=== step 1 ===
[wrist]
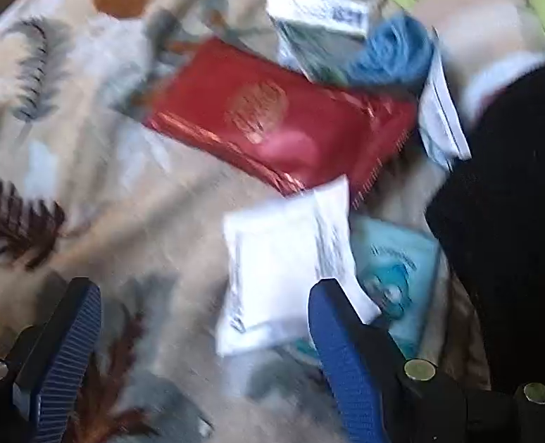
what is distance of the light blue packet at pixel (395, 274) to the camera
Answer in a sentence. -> The depth of the light blue packet at pixel (395, 274) is 205mm.
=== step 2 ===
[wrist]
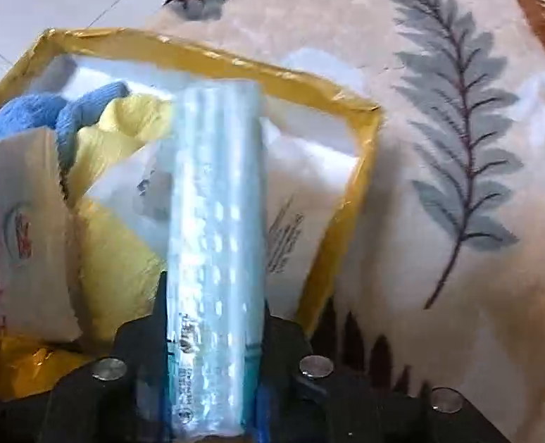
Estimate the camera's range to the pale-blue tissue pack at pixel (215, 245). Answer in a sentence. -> The pale-blue tissue pack at pixel (215, 245) sits 90mm from the camera.
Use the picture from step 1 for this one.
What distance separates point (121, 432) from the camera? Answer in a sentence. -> Measured from the camera, point (121, 432) is 194mm away.
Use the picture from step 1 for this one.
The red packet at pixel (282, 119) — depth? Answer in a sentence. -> The estimated depth of the red packet at pixel (282, 119) from the camera is 239mm.
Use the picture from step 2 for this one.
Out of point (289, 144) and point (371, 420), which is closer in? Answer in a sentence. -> Comparing point (289, 144) with point (371, 420), the nearer to the camera is point (371, 420).
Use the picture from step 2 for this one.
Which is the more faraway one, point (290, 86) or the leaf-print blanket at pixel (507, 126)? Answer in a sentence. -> Comparing point (290, 86) with the leaf-print blanket at pixel (507, 126), the object at greater depth is the leaf-print blanket at pixel (507, 126).
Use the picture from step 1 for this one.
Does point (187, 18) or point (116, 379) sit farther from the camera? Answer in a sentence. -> Ranking point (187, 18) and point (116, 379) by depth, the farther comes out as point (187, 18).
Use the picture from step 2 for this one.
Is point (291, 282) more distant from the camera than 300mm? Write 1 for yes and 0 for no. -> 0
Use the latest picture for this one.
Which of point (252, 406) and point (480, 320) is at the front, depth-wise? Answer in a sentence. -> Comparing how far point (252, 406) and point (480, 320) are from the camera, the nearer is point (252, 406).
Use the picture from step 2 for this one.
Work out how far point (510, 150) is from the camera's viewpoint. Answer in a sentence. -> The estimated depth of point (510, 150) from the camera is 202mm.
